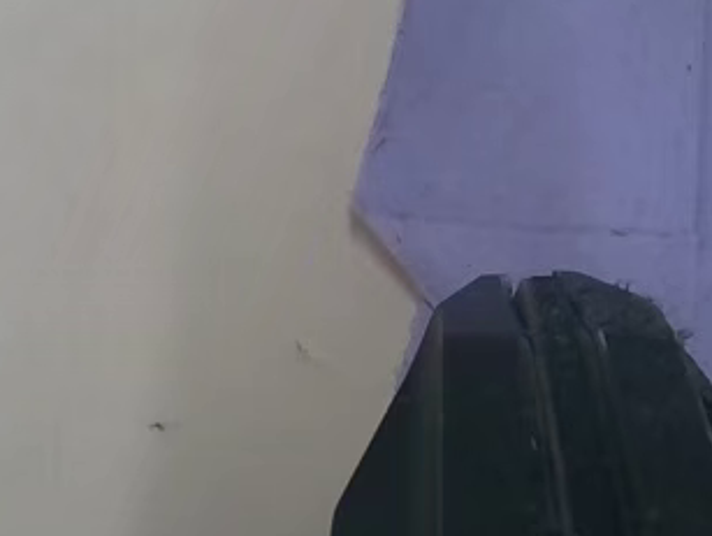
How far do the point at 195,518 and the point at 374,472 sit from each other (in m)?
0.039

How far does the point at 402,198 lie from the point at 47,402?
4.6 cm

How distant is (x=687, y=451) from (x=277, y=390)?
5.3 cm

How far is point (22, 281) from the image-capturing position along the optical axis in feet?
0.376

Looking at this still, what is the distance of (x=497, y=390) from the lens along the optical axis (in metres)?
0.066

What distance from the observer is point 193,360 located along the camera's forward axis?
107 millimetres

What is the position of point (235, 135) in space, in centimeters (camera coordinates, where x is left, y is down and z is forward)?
(1.5, -1.7, 11.8)

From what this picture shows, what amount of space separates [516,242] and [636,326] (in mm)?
30

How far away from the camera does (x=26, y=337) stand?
0.112 m

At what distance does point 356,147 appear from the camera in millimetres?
115

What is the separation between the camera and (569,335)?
7.1 cm

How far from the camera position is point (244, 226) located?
0.112 meters

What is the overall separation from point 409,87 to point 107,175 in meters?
0.040

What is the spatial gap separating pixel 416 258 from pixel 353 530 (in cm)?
4.2

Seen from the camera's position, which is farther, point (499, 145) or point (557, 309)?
point (499, 145)

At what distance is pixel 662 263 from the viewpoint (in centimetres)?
9.7

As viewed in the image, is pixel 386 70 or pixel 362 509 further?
pixel 386 70

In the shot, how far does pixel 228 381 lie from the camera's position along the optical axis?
0.344 ft

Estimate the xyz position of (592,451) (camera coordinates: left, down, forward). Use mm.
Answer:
(-16, 12, 61)

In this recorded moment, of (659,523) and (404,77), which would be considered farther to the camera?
(404,77)

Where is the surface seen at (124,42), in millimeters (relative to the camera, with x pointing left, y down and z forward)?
(31, -30, 126)
